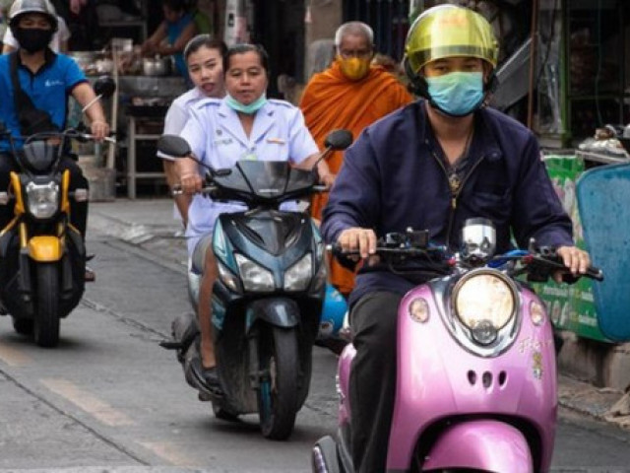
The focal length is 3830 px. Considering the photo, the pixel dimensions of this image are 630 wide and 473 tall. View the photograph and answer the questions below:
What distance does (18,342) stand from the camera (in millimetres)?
20564

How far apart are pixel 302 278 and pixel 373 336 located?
502 centimetres

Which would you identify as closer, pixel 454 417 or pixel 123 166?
pixel 454 417

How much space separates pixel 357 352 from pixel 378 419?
278mm

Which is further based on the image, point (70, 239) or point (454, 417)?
point (70, 239)

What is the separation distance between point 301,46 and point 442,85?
2501cm

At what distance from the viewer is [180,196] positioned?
17493 millimetres

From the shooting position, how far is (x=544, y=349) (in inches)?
395

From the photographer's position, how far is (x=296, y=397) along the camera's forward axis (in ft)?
49.5

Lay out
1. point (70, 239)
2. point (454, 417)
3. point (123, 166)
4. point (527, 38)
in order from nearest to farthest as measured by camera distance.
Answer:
point (454, 417)
point (70, 239)
point (527, 38)
point (123, 166)

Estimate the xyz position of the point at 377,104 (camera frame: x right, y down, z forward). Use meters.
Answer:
(0.38, -0.81, 23.50)

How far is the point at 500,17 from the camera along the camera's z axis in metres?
24.1

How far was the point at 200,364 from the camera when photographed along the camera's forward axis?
53.0 feet

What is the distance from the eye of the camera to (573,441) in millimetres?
16123

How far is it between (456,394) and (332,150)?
5.67 meters

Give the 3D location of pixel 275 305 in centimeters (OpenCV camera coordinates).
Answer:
(-16, 27, 1517)

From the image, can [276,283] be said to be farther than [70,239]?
No

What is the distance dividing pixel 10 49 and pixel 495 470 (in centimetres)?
1763

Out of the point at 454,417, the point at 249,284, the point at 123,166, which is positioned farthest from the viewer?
the point at 123,166

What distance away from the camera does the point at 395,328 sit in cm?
1035

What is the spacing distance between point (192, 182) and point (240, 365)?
30.9 inches

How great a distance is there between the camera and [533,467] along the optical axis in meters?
9.83

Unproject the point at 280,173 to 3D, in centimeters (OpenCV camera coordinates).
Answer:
(-14, -25, 1548)
